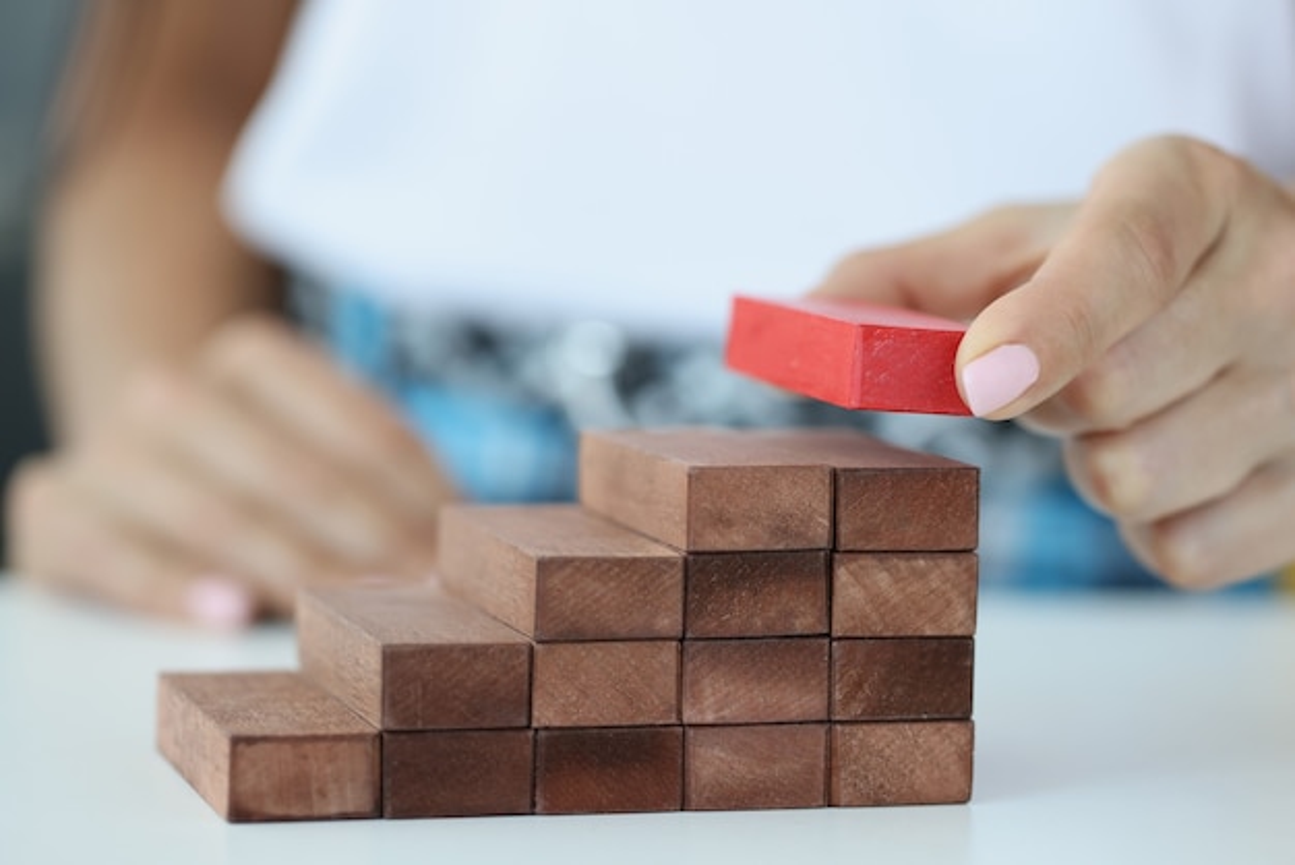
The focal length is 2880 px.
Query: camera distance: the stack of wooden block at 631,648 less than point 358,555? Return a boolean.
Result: True
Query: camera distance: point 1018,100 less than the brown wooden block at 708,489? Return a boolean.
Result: False
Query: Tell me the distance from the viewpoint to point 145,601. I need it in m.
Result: Approximately 0.665 meters.
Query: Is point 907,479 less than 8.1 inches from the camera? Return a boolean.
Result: False
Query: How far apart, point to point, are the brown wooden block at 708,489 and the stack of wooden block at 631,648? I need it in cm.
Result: Approximately 2.9 centimeters.
